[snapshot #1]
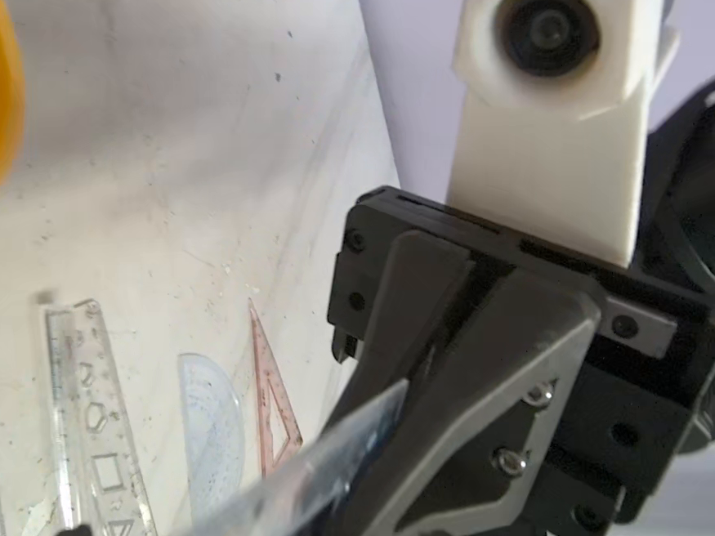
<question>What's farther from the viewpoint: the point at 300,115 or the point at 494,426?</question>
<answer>point at 300,115</answer>
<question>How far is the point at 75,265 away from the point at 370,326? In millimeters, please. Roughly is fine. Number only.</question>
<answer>173</answer>
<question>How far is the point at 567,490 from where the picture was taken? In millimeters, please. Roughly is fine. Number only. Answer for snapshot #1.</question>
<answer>177</answer>
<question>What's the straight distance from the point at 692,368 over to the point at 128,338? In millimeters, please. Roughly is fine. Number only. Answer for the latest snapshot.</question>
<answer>238</answer>
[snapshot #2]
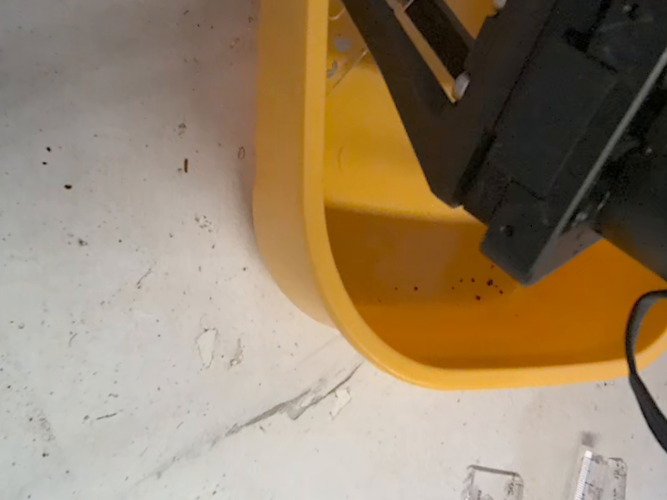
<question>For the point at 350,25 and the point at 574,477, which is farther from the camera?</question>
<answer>point at 574,477</answer>
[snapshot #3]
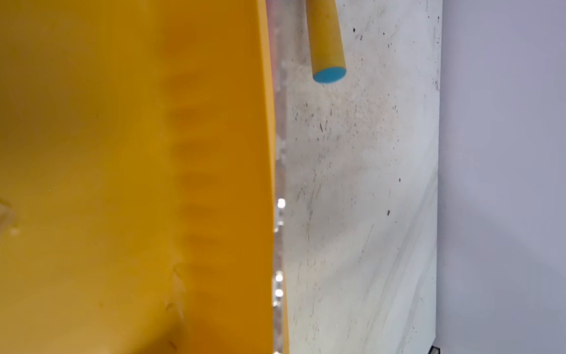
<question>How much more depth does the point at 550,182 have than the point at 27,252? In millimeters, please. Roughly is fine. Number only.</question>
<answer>437</answer>
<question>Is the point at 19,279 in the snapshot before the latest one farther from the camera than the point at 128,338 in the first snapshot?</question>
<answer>No.</answer>
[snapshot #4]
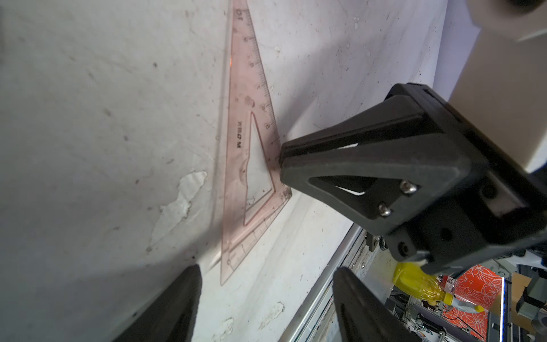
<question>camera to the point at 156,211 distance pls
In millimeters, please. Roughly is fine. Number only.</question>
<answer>78</answer>
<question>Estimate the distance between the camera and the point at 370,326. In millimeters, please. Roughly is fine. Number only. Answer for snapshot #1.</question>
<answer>150</answer>
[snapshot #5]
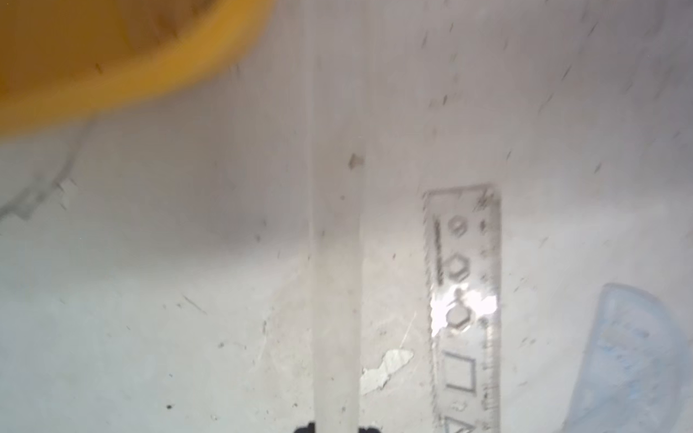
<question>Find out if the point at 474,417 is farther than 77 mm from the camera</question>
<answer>Yes.</answer>
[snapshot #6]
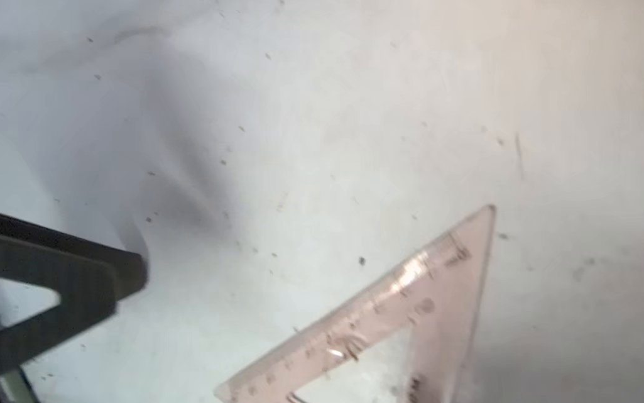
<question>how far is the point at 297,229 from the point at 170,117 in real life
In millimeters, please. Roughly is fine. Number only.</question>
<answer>88</answer>
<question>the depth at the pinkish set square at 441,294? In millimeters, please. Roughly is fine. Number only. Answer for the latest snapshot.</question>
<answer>116</answer>
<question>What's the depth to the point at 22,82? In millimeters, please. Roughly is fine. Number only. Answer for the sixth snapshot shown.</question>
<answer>299</answer>
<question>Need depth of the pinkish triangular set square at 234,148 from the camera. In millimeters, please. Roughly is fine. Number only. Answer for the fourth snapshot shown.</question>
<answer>97</answer>
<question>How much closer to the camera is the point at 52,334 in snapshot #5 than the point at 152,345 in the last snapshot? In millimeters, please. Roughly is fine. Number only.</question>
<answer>41</answer>
